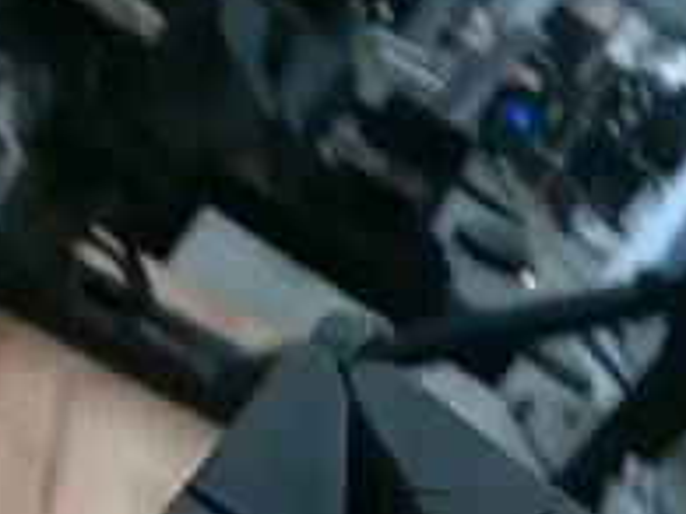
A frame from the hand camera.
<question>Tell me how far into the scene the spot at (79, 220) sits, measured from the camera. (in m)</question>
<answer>0.596</answer>
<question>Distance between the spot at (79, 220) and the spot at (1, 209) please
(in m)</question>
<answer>0.045</answer>
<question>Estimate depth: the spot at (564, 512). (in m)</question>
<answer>0.075</answer>
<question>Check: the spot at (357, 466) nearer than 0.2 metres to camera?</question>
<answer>Yep.</answer>
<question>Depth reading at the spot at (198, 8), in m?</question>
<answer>0.504</answer>
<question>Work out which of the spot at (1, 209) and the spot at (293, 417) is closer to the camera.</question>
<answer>spot at (293, 417)</answer>
